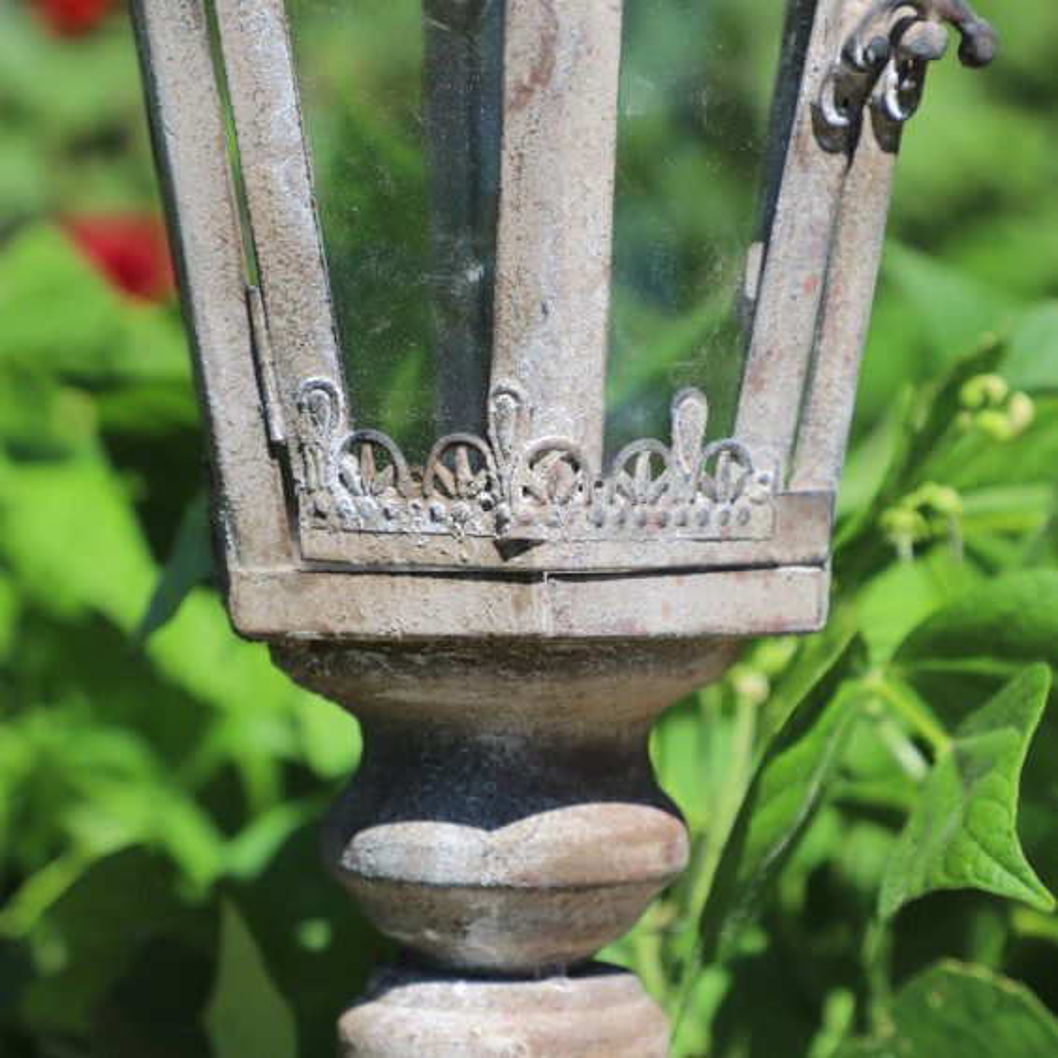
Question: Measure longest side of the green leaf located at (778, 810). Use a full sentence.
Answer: Judging from the image, the green leaf located at (778, 810) is about 8.7 centimetres long.

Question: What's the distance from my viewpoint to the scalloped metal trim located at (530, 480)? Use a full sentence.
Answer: The scalloped metal trim located at (530, 480) is at a depth of 52.8 centimetres.

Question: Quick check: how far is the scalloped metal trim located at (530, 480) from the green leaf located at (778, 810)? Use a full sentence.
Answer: Measured point to point, the scalloped metal trim located at (530, 480) and the green leaf located at (778, 810) are 12.3 centimetres apart.

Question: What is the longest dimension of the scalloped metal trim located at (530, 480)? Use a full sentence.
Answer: Along its longest axis, the scalloped metal trim located at (530, 480) measures 10.3 centimetres.

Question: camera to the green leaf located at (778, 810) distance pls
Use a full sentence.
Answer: Relative to the camera, the green leaf located at (778, 810) sits at a depth of 59.9 centimetres.

